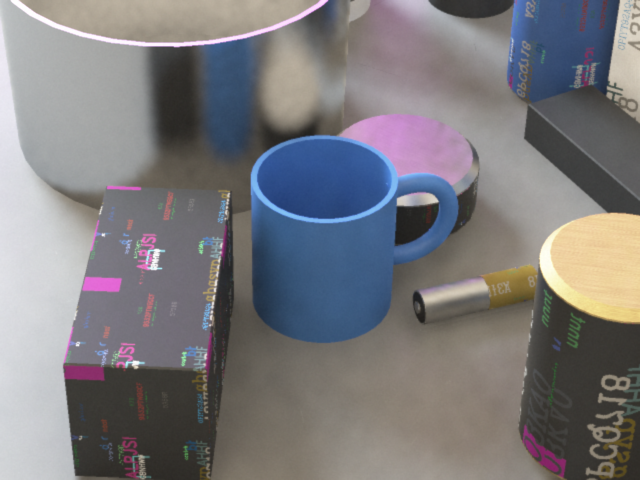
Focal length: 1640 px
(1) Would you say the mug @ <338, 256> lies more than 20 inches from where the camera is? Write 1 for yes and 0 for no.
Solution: 1
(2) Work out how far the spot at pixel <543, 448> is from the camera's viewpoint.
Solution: 29.8 inches
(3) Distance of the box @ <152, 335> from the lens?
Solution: 28.8 inches
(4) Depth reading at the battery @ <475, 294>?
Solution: 33.2 inches
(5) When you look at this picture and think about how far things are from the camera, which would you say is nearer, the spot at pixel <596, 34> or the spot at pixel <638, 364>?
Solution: the spot at pixel <638, 364>
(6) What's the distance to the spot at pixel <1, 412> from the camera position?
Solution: 31.2 inches
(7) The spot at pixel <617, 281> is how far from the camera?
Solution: 27.8 inches
